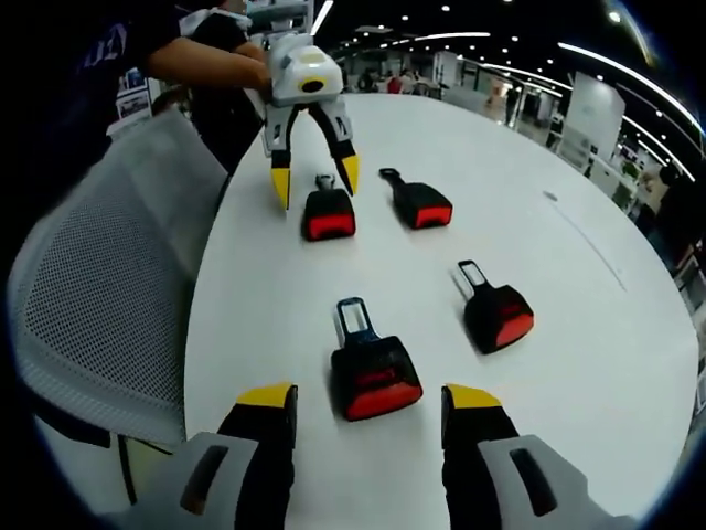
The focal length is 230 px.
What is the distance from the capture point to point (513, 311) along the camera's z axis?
0.15 m

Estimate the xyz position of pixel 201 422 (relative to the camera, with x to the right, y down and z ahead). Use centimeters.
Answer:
(-12.2, 11.4, 11.9)

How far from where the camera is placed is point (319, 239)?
245mm

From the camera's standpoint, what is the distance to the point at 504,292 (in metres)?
0.17

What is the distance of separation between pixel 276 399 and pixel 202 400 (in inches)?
4.29

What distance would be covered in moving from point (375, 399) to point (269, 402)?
64 millimetres

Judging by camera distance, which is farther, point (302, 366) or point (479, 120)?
point (479, 120)

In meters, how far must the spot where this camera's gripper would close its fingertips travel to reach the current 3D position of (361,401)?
0.01

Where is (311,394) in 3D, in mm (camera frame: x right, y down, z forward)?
(-35, 85, 145)

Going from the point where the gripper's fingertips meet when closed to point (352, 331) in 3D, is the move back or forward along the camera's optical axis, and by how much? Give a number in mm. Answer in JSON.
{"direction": "forward", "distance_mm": 49}

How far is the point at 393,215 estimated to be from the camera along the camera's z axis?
10.86 inches

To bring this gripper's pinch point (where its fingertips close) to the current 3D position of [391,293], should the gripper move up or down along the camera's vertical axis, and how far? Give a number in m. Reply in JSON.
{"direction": "up", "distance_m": 0.044}

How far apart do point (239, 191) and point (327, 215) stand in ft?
0.69

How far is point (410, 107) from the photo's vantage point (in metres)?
0.87

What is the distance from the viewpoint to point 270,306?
19.1 centimetres

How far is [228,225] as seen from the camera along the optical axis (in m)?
0.27

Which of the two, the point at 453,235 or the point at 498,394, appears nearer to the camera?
the point at 498,394

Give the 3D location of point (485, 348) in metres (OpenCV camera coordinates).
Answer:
(0.096, 0.058, 0.156)

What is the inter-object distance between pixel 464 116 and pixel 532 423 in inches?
47.28

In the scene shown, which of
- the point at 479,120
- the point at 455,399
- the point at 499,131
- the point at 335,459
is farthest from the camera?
the point at 479,120

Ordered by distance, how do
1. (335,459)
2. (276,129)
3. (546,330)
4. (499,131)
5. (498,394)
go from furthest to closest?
(499,131) → (276,129) → (546,330) → (498,394) → (335,459)

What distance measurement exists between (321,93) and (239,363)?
0.28 metres

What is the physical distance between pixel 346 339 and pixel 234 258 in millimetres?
156

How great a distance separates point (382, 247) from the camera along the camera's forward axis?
0.24m

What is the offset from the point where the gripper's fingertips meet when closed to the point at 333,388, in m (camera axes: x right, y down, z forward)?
(-0.024, 0.019, 0.024)

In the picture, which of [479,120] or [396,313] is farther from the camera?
[479,120]

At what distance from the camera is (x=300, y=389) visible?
14.8cm
